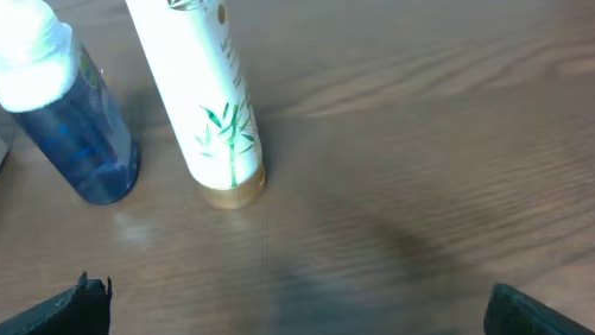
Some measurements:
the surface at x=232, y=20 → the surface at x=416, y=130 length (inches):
9.7
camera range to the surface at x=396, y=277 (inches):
8.8
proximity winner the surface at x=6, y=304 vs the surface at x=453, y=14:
surface at x=6, y=304
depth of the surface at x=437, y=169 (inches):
10.7
